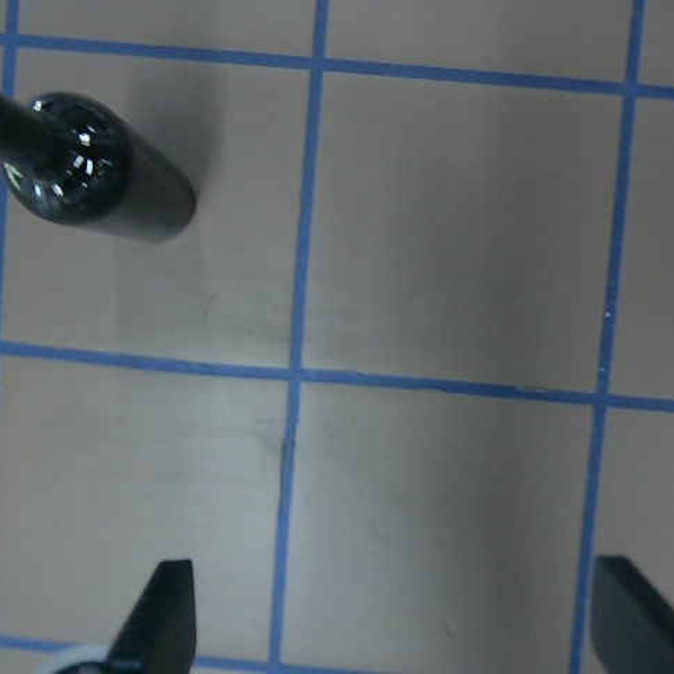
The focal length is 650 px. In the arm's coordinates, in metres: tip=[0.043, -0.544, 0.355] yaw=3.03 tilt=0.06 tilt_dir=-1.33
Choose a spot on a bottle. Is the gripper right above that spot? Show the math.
Bottle: pixel (79, 169)
Spot straight below the gripper: (364, 391)
Gap right in the picture ~ -0.146 m
Gap up in the picture ~ 0.139 m
Picture right, in the arm's axes = (cos(yaw), sin(yaw)) = (cos(3.03), sin(3.03)) = (-0.994, 0.111)
Picture up, in the arm's axes = (-sin(yaw), cos(yaw)) = (-0.111, -0.994)
Move = gap right * picture right + gap up * picture up = -0.146 * (-0.994, 0.111) + 0.139 * (-0.111, -0.994) = (0.130, -0.154) m
Goal = tip + move = (0.043, -0.544) + (0.130, -0.154) = (0.173, -0.698) m
Length of the move = sqrt(0.130**2 + (-0.154)**2) = 0.202 m
Lined up (within 0.02 m)? 0.202 >= 0.02, so no
